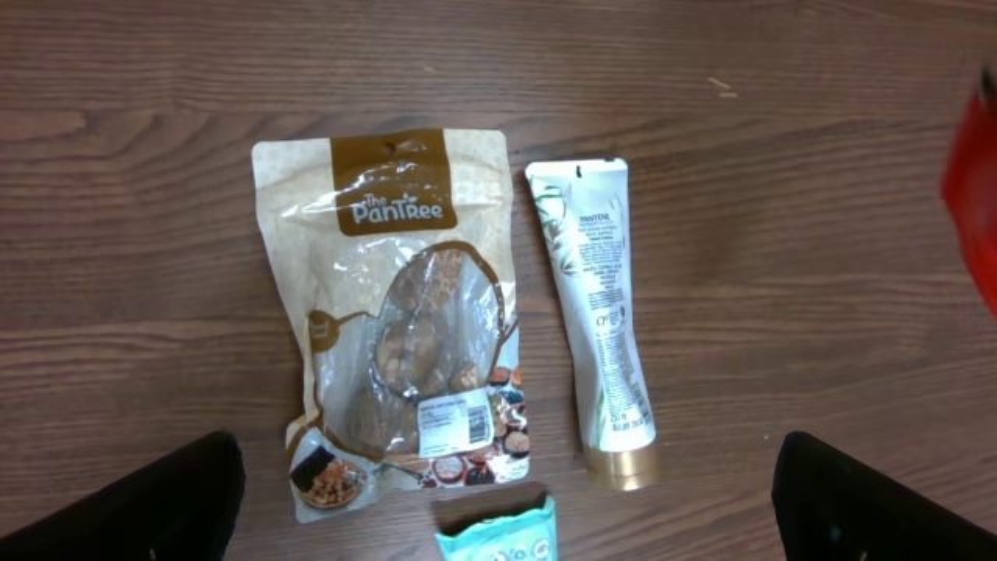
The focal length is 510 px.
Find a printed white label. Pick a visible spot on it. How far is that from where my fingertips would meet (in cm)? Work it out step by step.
Where the fingertips would meet: pixel (495, 461), depth ~ 9.5 cm
Printed white label: pixel (455, 415), depth ~ 31.5 cm
Ahead = object depth - fingertip depth = 31.5 - 9.5 = 22.0 cm
Right of the fingertips ~ -2.7 cm
Down from the fingertips ~ 4.9 cm
Straight-line distance = sqrt(ahead**2 + right**2 + down**2) = sqrt(22.0**2 + (-2.7)**2 + 4.9**2) = 22.7 cm
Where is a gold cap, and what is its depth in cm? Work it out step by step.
Pixel: (620, 469)
Edge pixels: (589, 468), (656, 467)
Size in the image = sqrt((656 - 589)**2 + (468 - 467)**2) = 67 px
Physical size ~ 4.2 cm
Depth = focal length * physical size / size in the image = 510 * 4.2 / 67 = 32.0 cm
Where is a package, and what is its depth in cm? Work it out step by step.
Pixel: (385, 208)
Edge pixels: (379, 136), (408, 488)
Size in the image = sqrt((408 - 379)**2 + (488 - 136)**2) = 353 px
Physical size ~ 21.7 cm
Depth = focal length * physical size / size in the image = 510 * 21.7 / 353 = 31.4 cm
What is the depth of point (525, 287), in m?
0.345
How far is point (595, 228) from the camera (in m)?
0.317
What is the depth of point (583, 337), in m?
0.315
